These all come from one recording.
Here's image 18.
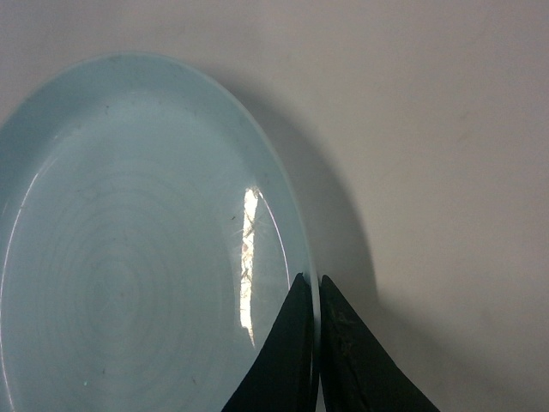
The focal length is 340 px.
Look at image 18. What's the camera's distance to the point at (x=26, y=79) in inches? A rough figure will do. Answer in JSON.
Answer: {"value_in": 7}
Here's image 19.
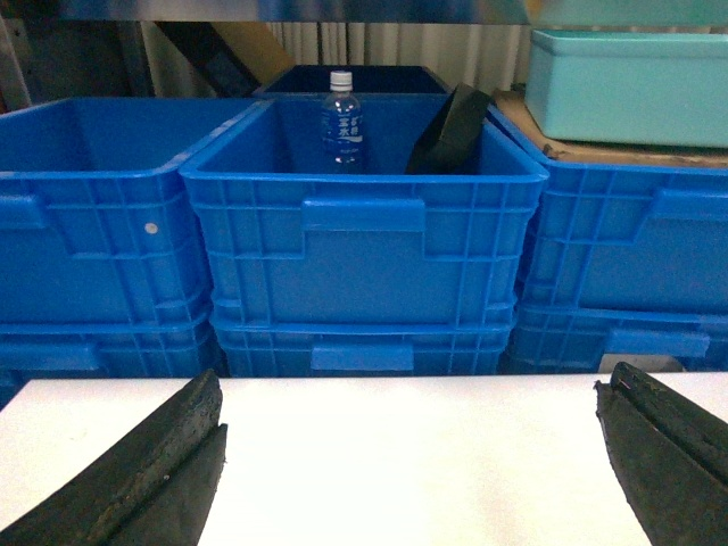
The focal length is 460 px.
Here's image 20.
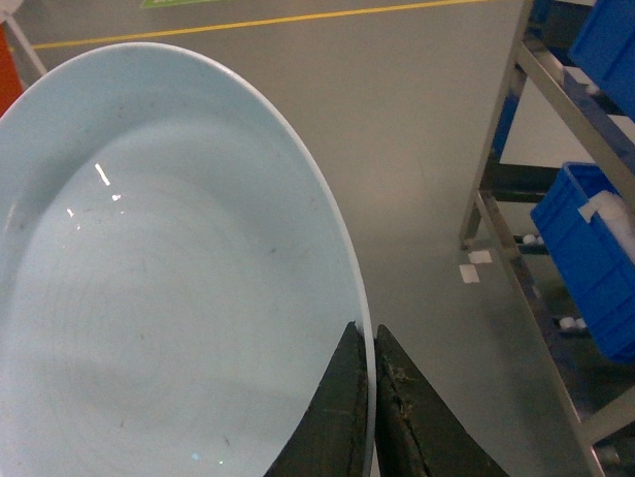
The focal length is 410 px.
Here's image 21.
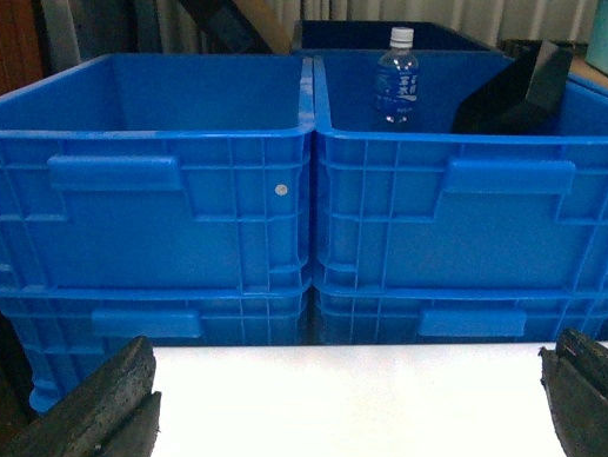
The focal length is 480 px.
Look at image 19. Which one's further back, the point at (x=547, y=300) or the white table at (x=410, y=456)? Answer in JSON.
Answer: {"value": "point at (x=547, y=300)"}
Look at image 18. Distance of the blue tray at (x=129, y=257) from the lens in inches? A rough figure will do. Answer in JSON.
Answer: {"value_in": 5}
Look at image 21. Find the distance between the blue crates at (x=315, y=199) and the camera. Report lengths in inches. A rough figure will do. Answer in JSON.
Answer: {"value_in": 18}
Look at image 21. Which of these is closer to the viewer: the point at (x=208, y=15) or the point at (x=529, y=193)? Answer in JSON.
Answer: {"value": "point at (x=529, y=193)"}
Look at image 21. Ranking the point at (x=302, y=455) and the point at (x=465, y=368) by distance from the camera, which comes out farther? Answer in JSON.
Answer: {"value": "point at (x=465, y=368)"}
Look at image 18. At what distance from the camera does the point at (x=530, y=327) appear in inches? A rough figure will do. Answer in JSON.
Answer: {"value_in": 3}
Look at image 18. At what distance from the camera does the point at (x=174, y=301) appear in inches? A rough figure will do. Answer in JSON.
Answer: {"value_in": 5}
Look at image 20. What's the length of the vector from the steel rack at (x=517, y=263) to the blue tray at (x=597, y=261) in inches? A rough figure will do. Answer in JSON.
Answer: {"value_in": 7}
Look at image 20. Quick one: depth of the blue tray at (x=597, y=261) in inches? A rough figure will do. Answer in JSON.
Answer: {"value_in": 32}
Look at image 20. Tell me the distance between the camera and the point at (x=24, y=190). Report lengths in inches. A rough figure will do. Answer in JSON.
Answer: {"value_in": 6}
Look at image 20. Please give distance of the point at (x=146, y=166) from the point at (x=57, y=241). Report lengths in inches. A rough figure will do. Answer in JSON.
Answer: {"value_in": 2}
